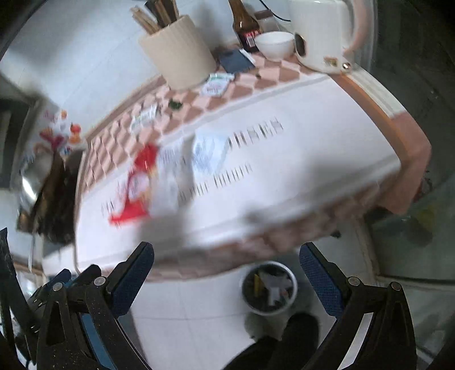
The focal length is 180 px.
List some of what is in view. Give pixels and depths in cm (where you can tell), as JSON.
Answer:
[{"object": "brown glass bottle", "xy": [245, 28]}, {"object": "dark blue flat notebook", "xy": [236, 60], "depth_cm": 41.1}, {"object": "cream ribbed cylindrical holder", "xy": [179, 50], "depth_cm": 31.9}, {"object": "white electric kettle", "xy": [325, 31]}, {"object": "white tiled floor", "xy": [184, 301], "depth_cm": 100.4}, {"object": "white ceramic bowl", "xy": [274, 43]}]

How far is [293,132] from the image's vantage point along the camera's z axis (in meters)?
0.270

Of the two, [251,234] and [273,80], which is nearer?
[251,234]

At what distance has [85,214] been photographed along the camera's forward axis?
1.389 feet

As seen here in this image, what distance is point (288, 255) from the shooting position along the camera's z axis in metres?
0.904

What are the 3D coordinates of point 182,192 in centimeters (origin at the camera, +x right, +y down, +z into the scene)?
(-8.0, -0.1, 30.3)

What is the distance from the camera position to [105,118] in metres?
0.559

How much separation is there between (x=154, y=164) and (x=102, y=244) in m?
0.246

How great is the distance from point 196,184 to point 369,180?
28.8 cm

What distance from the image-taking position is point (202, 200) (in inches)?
11.14

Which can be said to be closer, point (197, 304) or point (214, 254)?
point (214, 254)

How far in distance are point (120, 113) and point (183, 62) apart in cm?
37.8

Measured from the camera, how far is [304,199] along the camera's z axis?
0.228 meters

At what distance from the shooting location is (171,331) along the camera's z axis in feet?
3.082

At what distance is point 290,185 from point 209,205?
129mm

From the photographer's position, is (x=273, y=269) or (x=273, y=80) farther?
(x=273, y=269)

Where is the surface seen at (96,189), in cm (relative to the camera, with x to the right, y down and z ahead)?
(-41.5, -1.1, 43.7)

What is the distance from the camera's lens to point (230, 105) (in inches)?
13.65
